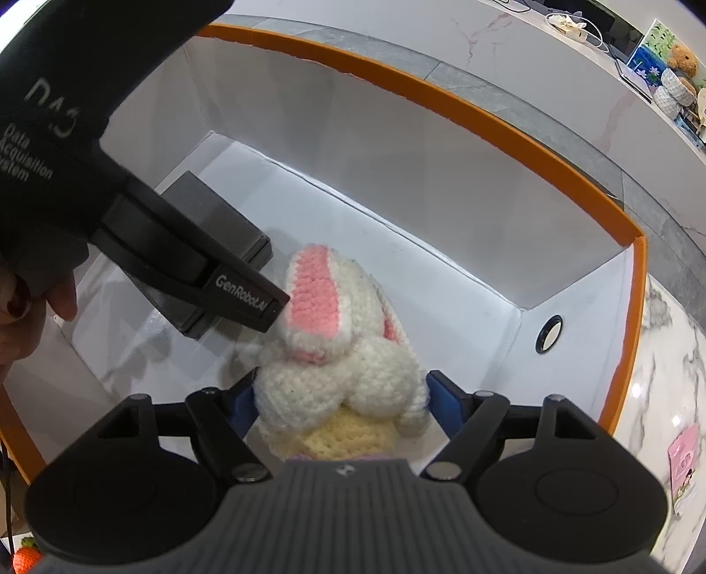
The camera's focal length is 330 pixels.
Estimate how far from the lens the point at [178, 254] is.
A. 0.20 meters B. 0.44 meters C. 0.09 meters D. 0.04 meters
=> C
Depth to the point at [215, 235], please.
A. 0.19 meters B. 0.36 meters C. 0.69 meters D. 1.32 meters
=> A
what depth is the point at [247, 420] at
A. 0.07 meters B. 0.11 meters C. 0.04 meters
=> B
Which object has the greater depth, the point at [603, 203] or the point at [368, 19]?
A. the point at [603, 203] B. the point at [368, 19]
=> B
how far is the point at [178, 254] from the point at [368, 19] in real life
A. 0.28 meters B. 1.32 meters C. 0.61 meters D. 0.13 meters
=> B
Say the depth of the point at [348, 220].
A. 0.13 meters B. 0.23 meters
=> B
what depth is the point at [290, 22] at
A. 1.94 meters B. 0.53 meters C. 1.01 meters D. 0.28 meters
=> C
